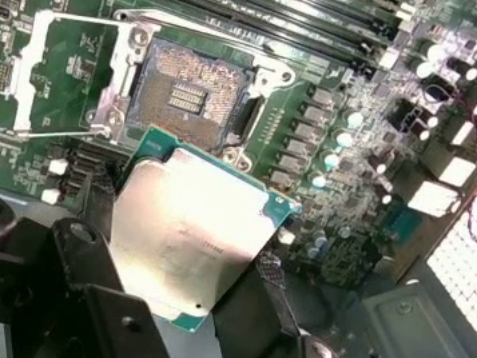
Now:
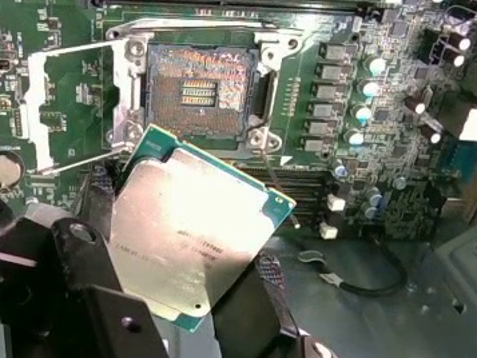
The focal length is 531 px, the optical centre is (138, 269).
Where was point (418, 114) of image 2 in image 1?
[378, 173]
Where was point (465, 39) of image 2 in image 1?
[434, 117]
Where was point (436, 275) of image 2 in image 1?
[358, 324]
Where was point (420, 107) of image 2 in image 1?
[381, 167]
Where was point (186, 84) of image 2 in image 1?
[178, 86]
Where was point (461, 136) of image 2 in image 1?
[409, 203]
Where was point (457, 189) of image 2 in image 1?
[392, 249]
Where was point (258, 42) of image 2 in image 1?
[256, 65]
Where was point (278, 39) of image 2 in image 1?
[275, 68]
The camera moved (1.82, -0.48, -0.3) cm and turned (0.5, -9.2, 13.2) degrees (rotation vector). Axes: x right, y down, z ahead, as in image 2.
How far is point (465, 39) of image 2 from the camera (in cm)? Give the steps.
Match in image 1: (434, 117)
Lens distortion: too large to triangulate
Depth by eye ~ 26.5 cm
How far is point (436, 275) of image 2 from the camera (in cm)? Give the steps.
Match in image 1: (358, 324)
Lens distortion: small
Without the rotation = (358, 324) rotated by (-0.5, 9.2, -13.2) degrees = (474, 267)
Shift in x = 474 - 436 = 38 px
Pixels from centre = 474 - 138 = 336 px
Depth = (focal length * move right - pixels from centre * move ahead) / shift = (531 * 1.82 - 336 * (-0.3)) / 38 = (966.42 - (-100.8)) / 38 = 1067.22 / 38 = 28.1 cm
